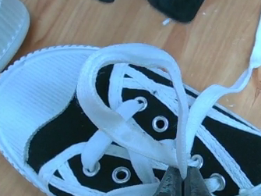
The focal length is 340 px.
Measured from the camera, the closer of the point at (170, 105) and the point at (224, 32) is the point at (170, 105).
The depth at the point at (83, 36) is 25.3 centimetres.
Relative to the camera, the point at (41, 54) sits at a depth of 20.7 centimetres.
Seen from the camera, the point at (97, 27) lies at a depth of 25.4 centimetres.
The point at (223, 98) appears at a camera distance of 22.1 centimetres.
